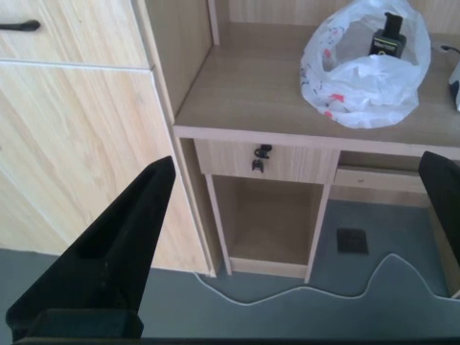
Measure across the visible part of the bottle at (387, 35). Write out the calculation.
Physical span ≈ 5.6 cm
Endpoints: (376, 32), (406, 40)
Span in pixels = √((406 − 376)² + (40 − 32)²) = 31 px
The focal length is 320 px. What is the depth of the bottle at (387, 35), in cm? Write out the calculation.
Depth = focal length × physical span ÷ span in pixels = 320 × 5.6 ÷ 31 = 57.8 cm
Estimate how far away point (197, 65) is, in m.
0.634
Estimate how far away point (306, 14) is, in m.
0.775
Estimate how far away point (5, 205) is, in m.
0.787
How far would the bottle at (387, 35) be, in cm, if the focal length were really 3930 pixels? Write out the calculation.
Depth = focal length × physical span ÷ span in pixels = 3930 × 5.6 ÷ 31 = 709.9 cm
